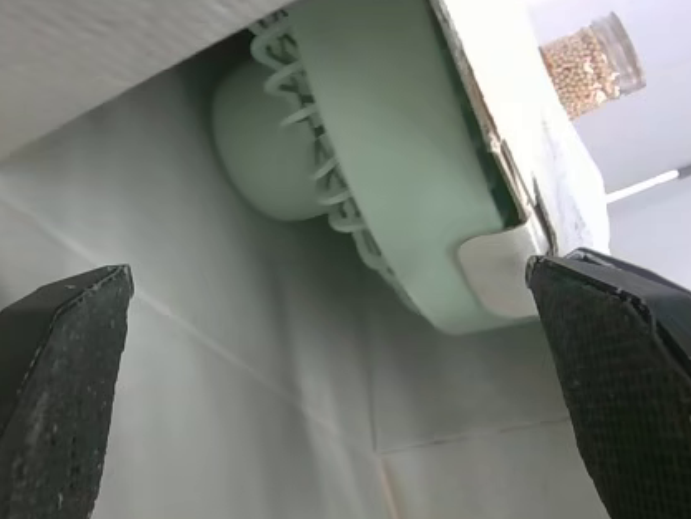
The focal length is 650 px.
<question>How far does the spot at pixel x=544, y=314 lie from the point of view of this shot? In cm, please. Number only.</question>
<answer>10.3</answer>
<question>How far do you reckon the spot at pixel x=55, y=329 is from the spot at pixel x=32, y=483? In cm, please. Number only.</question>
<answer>1.6</answer>
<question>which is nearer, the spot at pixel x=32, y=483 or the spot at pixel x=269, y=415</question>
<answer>spot at pixel x=32, y=483</answer>
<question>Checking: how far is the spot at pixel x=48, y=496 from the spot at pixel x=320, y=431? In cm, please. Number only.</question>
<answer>14.2</answer>
